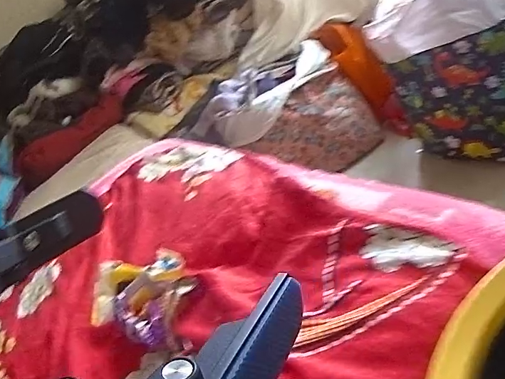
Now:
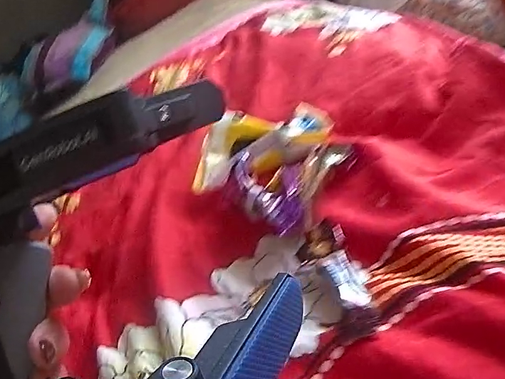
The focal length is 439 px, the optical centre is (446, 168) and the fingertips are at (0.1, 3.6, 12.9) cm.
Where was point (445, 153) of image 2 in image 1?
[264, 272]
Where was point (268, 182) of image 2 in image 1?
[140, 313]
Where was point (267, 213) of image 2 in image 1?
[141, 336]
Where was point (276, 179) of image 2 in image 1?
[145, 310]
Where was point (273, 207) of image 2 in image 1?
[145, 331]
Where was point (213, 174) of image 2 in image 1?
[105, 312]
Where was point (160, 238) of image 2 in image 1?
[75, 364]
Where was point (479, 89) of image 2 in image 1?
[285, 216]
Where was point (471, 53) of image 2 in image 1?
[279, 186]
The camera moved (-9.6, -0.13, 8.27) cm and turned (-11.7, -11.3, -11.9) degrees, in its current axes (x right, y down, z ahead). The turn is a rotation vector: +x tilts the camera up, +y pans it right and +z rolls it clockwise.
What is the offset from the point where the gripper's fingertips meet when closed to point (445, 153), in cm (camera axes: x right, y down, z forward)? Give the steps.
In image 1: (264, 272)
Lens distortion: too large to triangulate
Estimated depth ≈ 31.6 cm
Right of the camera = (x - centre x) × depth / focal length = (445 - 446) × 31.6 / 439 = -0.1 cm
Down from the camera = (y - centre y) × depth / focal length = (153 - 168) × 31.6 / 439 = -1.1 cm
From the fingertips = (right, down, depth) - fingertips = (-0.1, -1.1, 31.6) - (0.1, 3.6, 12.9) = (-0.2, -4.7, 18.7) cm
Between the fingers? no
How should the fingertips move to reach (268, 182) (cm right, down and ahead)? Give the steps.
In image 1: (140, 313)
Lens distortion: too large to triangulate
Estimated depth ≈ 27.5 cm
Right of the camera ≈ -11.8 cm
Down from the camera ≈ 0.9 cm
From the fingertips = (right, down, depth) - fingertips = (-11.8, 0.9, 27.5) - (0.1, 3.6, 12.9) = (-11.9, -2.7, 14.6) cm
Between the fingers? no
